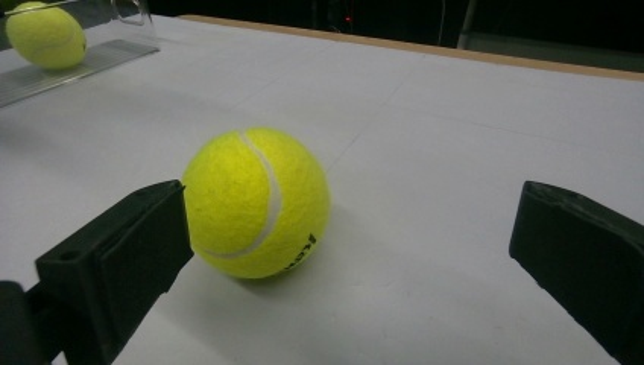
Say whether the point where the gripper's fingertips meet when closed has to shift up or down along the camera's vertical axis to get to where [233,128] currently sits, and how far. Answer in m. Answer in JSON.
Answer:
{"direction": "up", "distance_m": 0.050}

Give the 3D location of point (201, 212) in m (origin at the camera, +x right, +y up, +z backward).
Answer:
(-0.044, -0.011, -0.122)

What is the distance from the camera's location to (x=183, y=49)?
0.425 m

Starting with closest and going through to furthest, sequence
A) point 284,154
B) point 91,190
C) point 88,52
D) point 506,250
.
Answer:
point 284,154 → point 506,250 → point 91,190 → point 88,52

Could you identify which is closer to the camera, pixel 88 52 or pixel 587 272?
pixel 587 272

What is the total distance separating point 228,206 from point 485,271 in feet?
0.408

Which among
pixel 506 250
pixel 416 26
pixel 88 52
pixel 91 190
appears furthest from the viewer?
pixel 416 26

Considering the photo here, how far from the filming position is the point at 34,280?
6.17 inches

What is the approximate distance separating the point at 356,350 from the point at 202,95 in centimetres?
27.1

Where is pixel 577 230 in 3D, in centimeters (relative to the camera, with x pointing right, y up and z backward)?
(5.6, -1.0, -7.1)

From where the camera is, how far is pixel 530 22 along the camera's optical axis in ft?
4.169

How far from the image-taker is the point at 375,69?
358 mm

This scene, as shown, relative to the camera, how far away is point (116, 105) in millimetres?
302

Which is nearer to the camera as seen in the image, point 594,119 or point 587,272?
point 587,272

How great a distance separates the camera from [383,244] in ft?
0.566

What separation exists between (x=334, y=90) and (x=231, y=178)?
22.1 centimetres

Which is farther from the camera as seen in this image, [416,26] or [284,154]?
[416,26]

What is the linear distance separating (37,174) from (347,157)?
8.38 inches

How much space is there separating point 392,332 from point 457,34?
1569 mm

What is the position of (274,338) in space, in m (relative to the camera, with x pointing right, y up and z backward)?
(-0.019, -0.064, -0.135)

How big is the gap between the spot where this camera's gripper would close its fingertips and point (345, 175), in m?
0.105

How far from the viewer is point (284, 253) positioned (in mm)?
130

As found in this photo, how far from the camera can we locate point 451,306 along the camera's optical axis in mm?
145

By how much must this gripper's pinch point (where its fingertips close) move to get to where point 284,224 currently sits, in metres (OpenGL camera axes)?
(-0.023, -0.009, -0.012)

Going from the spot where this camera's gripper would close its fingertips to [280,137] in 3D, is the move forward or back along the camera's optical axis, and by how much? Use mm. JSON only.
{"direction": "forward", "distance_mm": 24}

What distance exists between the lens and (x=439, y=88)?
0.317 metres

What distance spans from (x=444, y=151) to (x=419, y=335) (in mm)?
141
